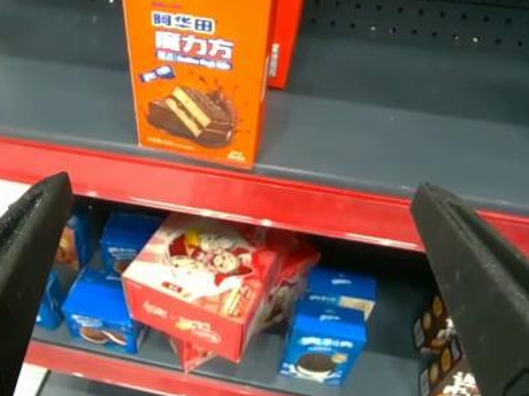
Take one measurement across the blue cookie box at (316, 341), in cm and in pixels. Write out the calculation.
Physical size ≈ 9.8 cm
Edge pixels: (289, 335), (360, 352)
Size in pixels = √((360 - 289)² + (352 - 335)²) = 73 px
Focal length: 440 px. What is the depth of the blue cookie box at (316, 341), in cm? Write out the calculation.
Depth = focal length × physical size / size in pixels = 440 × 9.8 / 73 = 59.1 cm
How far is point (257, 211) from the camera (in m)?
0.366
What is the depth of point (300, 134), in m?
0.399
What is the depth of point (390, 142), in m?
0.395
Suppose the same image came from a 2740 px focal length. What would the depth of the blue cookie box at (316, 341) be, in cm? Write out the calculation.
Depth = focal length × physical size / size in pixels = 2740 × 9.8 / 73 = 367.8 cm
